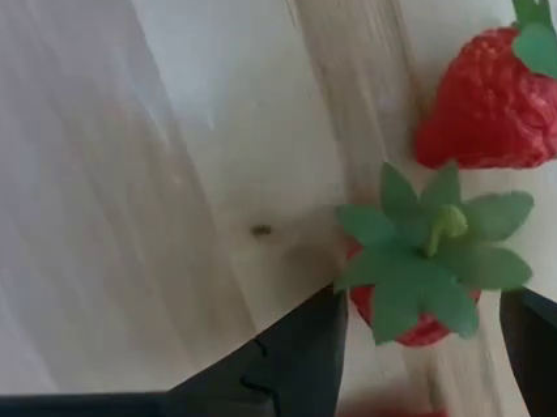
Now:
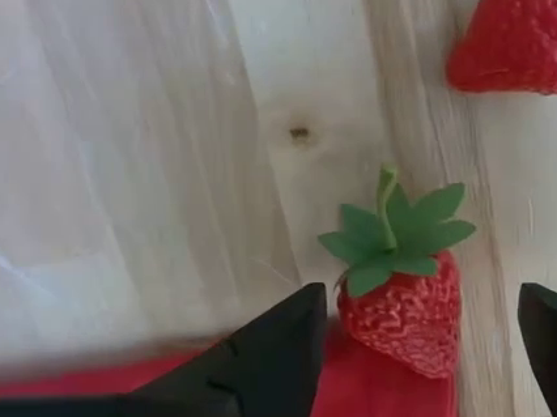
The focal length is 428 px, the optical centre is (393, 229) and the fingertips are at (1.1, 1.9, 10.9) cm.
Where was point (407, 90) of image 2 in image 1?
[373, 172]
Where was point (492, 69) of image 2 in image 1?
[467, 154]
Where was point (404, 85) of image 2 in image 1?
[369, 165]
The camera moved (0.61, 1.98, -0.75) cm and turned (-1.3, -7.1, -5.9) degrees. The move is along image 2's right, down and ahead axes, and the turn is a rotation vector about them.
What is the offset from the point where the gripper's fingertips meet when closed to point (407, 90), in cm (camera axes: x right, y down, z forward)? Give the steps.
Same point in image 1: (373, 172)
Lens distortion: small
With the camera's turn undone = (373, 172) rotated by (1.3, 7.1, 5.9) degrees = (433, 163)
Shift in y = 163 - 90 = 73 px
Pixels from centre = 163 - 229 = -66 px
Depth = (focal length * move down - pixels from centre * move ahead) / shift = (428 * 1.98 - (-66) * (-0.75)) / 73 = (847.44 - 49.5) / 73 = 797.94 / 73 = 10.9 cm
Right of the camera = (x - centre x) * depth / focal length = (407 - 393) * 10.9 / 428 = 0.4 cm
Down from the camera = (y - centre y) * depth / focal length = (90 - 229) * 10.9 / 428 = -3.5 cm
Offset = (right, down, depth) - fingertips = (0.4, -3.5, 10.9) - (1.1, 1.9, 10.9) = (-0.7, -5.4, 0.0) cm
Would the fingertips close on that exact spot? no
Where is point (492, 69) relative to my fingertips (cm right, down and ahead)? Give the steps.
Same point in image 1: (467, 154)
Lens distortion: small
With the camera's turn undone = (467, 154) rotated by (1.3, 7.1, 5.9) degrees = (532, 153)
Shift in y = 153 - 69 = 84 px
Pixels from centre = 153 - 229 = -76 px
Depth = (focal length * move down - pixels from centre * move ahead) / shift = (428 * 1.98 - (-76) * (-0.75)) / 84 = (847.44 - 57) / 84 = 790.44 / 84 = 9.4 cm
Right of the camera = (x - centre x) * depth / focal length = (492 - 393) * 9.4 / 428 = 2.2 cm
Down from the camera = (y - centre y) * depth / focal length = (69 - 229) * 9.4 / 428 = -3.5 cm
Offset = (right, down, depth) - fingertips = (2.2, -3.5, 9.4) - (1.1, 1.9, 10.9) = (1.1, -5.4, -1.5) cm
Would the fingertips close on that exact spot? no
